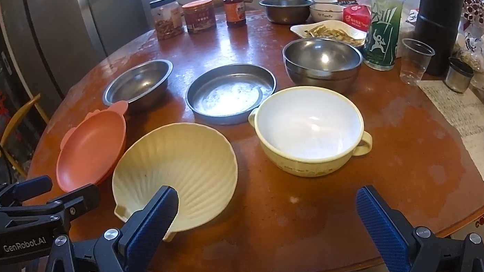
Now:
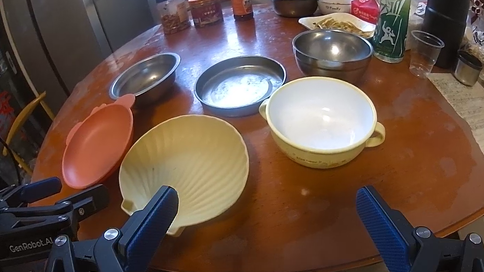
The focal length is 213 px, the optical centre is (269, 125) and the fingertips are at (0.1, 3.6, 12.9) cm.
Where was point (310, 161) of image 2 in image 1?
[298, 170]
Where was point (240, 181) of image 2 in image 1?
[230, 188]
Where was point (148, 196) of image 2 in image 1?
[143, 200]
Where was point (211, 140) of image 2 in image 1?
[202, 147]
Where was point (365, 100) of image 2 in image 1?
[353, 110]
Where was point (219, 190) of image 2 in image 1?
[210, 197]
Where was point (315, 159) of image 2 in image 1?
[302, 168]
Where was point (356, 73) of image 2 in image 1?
[346, 81]
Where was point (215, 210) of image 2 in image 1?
[206, 216]
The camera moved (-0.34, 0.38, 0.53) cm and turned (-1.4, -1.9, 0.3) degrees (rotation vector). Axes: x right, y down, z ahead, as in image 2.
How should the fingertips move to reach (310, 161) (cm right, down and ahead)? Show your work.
In image 1: (298, 170)
Lens distortion: small
Corrected for the turn = (298, 170) rotated by (1.4, 1.9, -0.3) degrees = (305, 165)
Shift in x = 305 - 310 = -5 px, too small to triangulate
Depth by eye ~ 18.5 cm
Right of the camera ~ 3.7 cm
Down from the camera ~ 3.2 cm
From the fingertips = (right, down, depth) - fingertips = (3.7, 3.2, 18.5) - (0.1, 3.6, 12.9) = (3.6, -0.4, 5.6) cm
Would the fingertips close on that exact spot? no
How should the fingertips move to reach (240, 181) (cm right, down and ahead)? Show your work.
In image 1: (230, 188)
Lens distortion: small
Corrected for the turn = (230, 188) rotated by (1.4, 1.9, -0.3) degrees = (238, 182)
Shift in x = 238 - 240 = -2 px, too small to triangulate
Depth by eye ~ 18.6 cm
Right of the camera = (x - centre x) * depth / focal length = (240 - 269) * 18.6 / 213 = -2.5 cm
Down from the camera = (y - centre y) * depth / focal length = (181 - 125) * 18.6 / 213 = 4.9 cm
From the fingertips = (right, down, depth) - fingertips = (-2.5, 4.9, 18.6) - (0.1, 3.6, 12.9) = (-2.6, 1.3, 5.7) cm
Would the fingertips close on that exact spot? no
